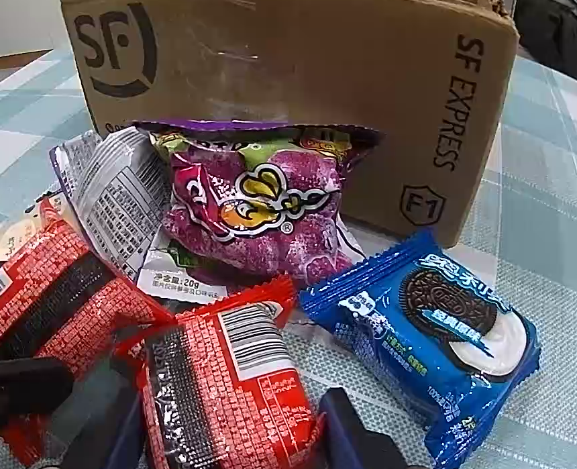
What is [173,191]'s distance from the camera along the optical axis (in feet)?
0.453

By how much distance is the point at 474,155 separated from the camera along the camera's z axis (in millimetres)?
136

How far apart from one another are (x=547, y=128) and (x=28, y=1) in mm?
2252

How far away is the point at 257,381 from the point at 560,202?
0.210 m

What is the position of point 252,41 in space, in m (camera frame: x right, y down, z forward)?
(-0.011, -0.073, 0.143)

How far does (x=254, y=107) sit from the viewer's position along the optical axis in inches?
6.48

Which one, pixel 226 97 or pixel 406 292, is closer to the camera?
pixel 406 292

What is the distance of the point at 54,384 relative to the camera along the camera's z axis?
99 mm

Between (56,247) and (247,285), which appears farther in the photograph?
(247,285)

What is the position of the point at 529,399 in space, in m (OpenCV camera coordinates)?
(0.092, 0.056, 0.125)

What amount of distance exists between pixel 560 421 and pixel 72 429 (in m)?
0.180

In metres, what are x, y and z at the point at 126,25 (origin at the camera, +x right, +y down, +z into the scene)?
(-0.068, -0.098, 0.159)

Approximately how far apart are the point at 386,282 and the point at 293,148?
55 millimetres

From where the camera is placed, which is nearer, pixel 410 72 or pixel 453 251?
pixel 410 72

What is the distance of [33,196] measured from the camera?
21.5 cm

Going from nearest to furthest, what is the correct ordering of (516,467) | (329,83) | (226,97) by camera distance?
(516,467), (329,83), (226,97)

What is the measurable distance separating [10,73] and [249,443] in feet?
8.534

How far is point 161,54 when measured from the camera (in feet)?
0.540

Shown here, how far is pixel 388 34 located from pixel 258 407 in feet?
0.389

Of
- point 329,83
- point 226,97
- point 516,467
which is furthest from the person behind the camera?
point 226,97

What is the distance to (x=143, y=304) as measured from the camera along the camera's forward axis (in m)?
0.120

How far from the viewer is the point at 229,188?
13.6cm

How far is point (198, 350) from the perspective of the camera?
0.362ft
